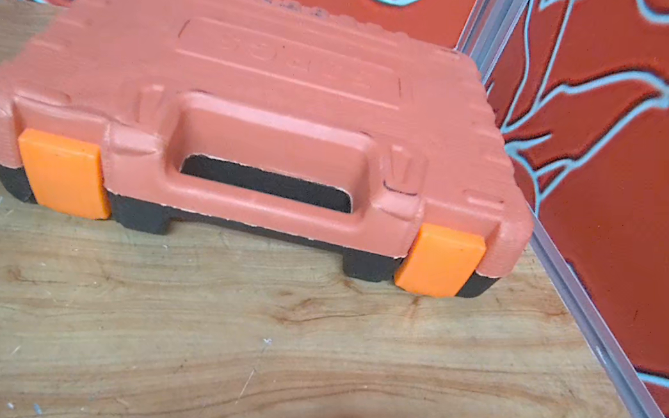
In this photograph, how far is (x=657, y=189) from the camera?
0.309 m

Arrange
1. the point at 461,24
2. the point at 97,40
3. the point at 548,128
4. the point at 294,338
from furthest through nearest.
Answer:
the point at 461,24 → the point at 548,128 → the point at 97,40 → the point at 294,338

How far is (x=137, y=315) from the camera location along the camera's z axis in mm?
191

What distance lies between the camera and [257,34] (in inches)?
11.03

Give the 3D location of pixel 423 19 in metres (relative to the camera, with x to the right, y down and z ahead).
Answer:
(0.089, -0.177, 0.474)

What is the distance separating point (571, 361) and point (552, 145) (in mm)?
211

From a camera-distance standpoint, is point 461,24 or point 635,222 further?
point 461,24

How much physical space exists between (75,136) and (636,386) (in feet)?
1.180

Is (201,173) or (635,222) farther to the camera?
(635,222)

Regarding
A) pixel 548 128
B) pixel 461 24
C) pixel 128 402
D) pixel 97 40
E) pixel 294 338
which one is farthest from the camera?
pixel 461 24

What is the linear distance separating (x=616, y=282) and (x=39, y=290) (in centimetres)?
37.0

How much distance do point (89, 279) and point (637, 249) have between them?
35.2cm

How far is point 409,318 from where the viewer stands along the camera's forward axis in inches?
9.18

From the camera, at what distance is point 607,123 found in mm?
352

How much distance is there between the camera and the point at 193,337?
0.190 meters

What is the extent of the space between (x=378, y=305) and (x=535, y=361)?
93mm

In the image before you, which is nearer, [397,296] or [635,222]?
[397,296]

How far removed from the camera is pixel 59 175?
0.643 feet

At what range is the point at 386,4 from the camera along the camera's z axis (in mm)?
458

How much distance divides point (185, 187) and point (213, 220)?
20mm

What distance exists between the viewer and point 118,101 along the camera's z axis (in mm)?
203

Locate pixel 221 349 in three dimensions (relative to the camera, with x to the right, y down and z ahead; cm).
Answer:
(-5.2, 6.0, 19.0)

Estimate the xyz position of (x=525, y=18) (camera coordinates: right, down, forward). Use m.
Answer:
(0.181, -0.166, 0.446)
